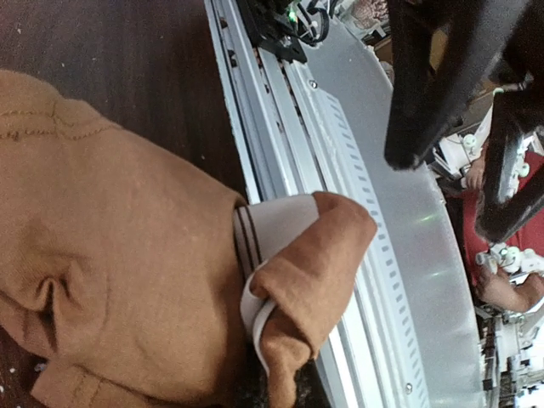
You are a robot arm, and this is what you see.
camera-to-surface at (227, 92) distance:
163 mm
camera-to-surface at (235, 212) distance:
104 mm
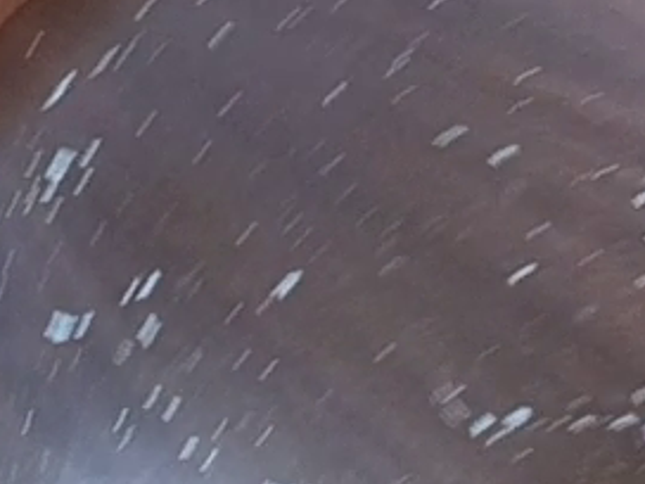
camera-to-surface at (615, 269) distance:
221 mm
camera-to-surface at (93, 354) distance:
265 mm
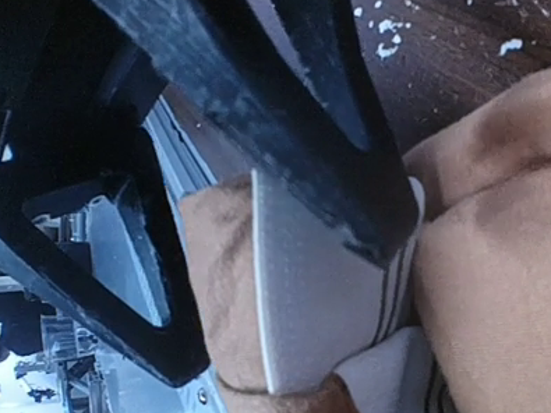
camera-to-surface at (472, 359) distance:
73 mm
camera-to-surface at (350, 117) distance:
77 mm
